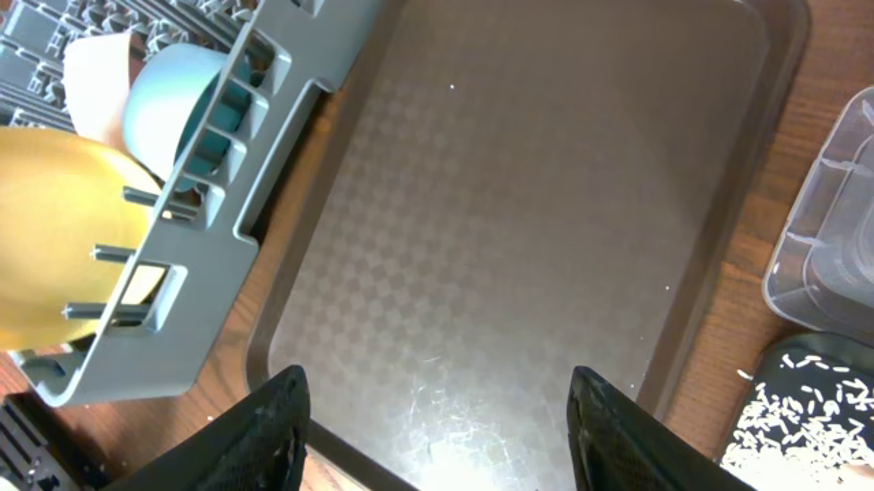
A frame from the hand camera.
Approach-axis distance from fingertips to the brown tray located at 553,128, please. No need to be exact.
About 24 cm along the axis.
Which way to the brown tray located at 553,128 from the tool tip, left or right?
My answer: right.
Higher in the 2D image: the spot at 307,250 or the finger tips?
In the 2D image, the spot at 307,250 appears higher than the finger tips.
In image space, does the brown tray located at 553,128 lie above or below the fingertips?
In the shot, the brown tray located at 553,128 is above the fingertips.
